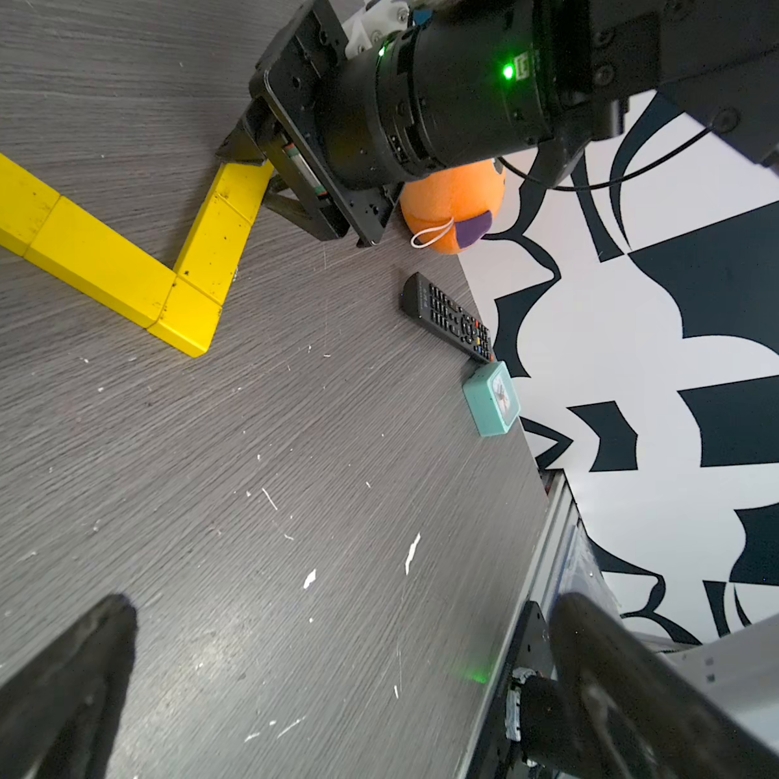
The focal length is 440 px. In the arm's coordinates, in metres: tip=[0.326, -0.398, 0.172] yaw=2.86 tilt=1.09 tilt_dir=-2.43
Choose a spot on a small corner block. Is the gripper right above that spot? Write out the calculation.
Small corner block: at (187, 322)
Going straight down, the gripper lands at: (93, 589)
Error right in the image ≈ 0.019 m
Error up in the image ≈ 0.123 m
Image right, in the arm's axes = (cos(yaw), sin(yaw)) = (cos(2.86), sin(2.86)) = (-0.961, 0.278)
Image up, in the arm's axes = (-sin(yaw), cos(yaw)) = (-0.278, -0.961)
Move = error right × image right + error up × image up = 0.019 × (-0.961, 0.278) + 0.123 × (-0.278, -0.961) = (-0.052, -0.113) m
Target = tip + move = (0.326, -0.398) + (-0.052, -0.113) = (0.274, -0.511) m
Length of the move = √((-0.052)² + (-0.113)²) = 0.124 m
Lined up (within 0.02 m)? 0.124 ≥ 0.02, so no
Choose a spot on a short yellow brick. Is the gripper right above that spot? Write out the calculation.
Short yellow brick: at (79, 250)
Going straight down, the gripper lands at: (93, 589)
Error right in the image ≈ -0.038 m
Error up in the image ≈ 0.137 m
Image right, in the arm's axes = (cos(yaw), sin(yaw)) = (cos(2.86), sin(2.86)) = (-0.961, 0.278)
Image up, in the arm's axes = (-sin(yaw), cos(yaw)) = (-0.278, -0.961)
Move = error right × image right + error up × image up = -0.038 × (-0.961, 0.278) + 0.137 × (-0.278, -0.961) = (-0.002, -0.142) m
Target = tip + move = (0.326, -0.398) + (-0.002, -0.142) = (0.324, -0.540) m
Length of the move = √((-0.002)² + (-0.142)²) = 0.142 m
Lined up (within 0.02 m)? 0.142 ≥ 0.02, so no
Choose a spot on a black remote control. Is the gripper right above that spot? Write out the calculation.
Black remote control: at (447, 320)
Going straight down, the gripper lands at: (93, 589)
Error right in the image ≈ 0.286 m
Error up in the image ≈ 0.220 m
Image right, in the arm's axes = (cos(yaw), sin(yaw)) = (cos(2.86), sin(2.86)) = (-0.961, 0.278)
Image up, in the arm's axes = (-sin(yaw), cos(yaw)) = (-0.278, -0.961)
Move = error right × image right + error up × image up = 0.286 × (-0.961, 0.278) + 0.220 × (-0.278, -0.961) = (-0.336, -0.132) m
Target = tip + move = (0.326, -0.398) + (-0.336, -0.132) = (-0.010, -0.530) m
Length of the move = √((-0.336)² + (-0.132)²) = 0.361 m
Lined up (within 0.02 m)? 0.361 ≥ 0.02, so no
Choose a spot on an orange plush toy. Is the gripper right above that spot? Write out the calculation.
Orange plush toy: at (451, 204)
Going straight down, the gripper lands at: (93, 589)
Error right in the image ≈ 0.211 m
Error up in the image ≈ 0.278 m
Image right, in the arm's axes = (cos(yaw), sin(yaw)) = (cos(2.86), sin(2.86)) = (-0.961, 0.278)
Image up, in the arm's axes = (-sin(yaw), cos(yaw)) = (-0.278, -0.961)
Move = error right × image right + error up × image up = 0.211 × (-0.961, 0.278) + 0.278 × (-0.278, -0.961) = (-0.280, -0.209) m
Target = tip + move = (0.326, -0.398) + (-0.280, -0.209) = (0.046, -0.607) m
Length of the move = √((-0.280)² + (-0.209)²) = 0.349 m
Lined up (within 0.02 m)? 0.349 ≥ 0.02, so no
